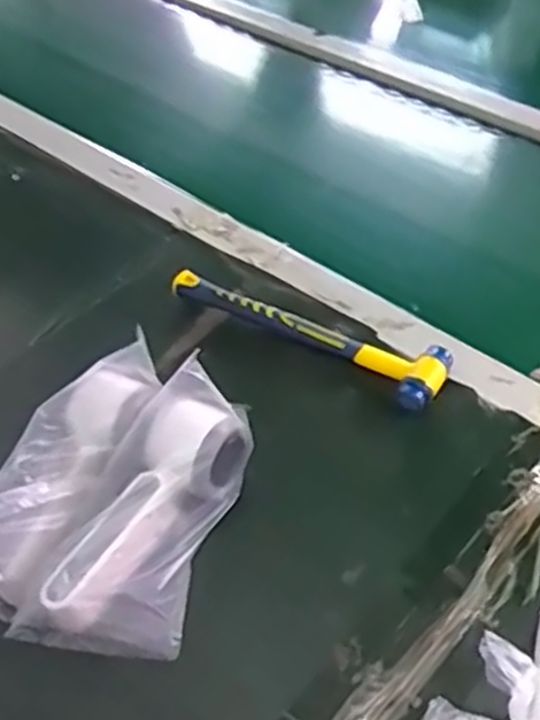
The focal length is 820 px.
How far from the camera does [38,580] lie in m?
0.507

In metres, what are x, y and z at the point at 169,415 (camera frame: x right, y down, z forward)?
(-0.065, 0.036, 0.548)

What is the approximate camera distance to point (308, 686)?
48.5cm

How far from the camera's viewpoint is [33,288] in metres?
0.811

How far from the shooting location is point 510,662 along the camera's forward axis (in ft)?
1.364

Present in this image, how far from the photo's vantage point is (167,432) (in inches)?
21.39

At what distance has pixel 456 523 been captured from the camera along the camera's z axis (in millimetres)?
542

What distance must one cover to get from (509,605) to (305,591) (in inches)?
5.05

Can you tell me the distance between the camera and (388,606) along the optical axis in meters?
0.510

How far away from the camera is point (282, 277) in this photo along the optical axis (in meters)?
0.732

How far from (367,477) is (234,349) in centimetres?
16.6

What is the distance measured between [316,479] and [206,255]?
26.6 cm

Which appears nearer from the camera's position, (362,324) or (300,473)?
(300,473)

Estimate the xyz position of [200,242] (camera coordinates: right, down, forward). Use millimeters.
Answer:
(-63, -110, 767)

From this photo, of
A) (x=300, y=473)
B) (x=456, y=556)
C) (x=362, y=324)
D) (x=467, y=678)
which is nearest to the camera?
(x=467, y=678)

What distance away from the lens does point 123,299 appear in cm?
72.9

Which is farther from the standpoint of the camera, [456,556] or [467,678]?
[456,556]

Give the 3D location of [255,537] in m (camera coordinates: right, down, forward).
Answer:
(-0.008, 0.120, 0.557)

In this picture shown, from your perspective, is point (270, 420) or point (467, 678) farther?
point (270, 420)

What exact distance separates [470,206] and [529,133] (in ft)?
3.600

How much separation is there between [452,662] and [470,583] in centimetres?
5.0

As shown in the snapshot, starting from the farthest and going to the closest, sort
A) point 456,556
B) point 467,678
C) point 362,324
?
point 362,324 > point 456,556 > point 467,678

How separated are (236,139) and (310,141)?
18.6 cm
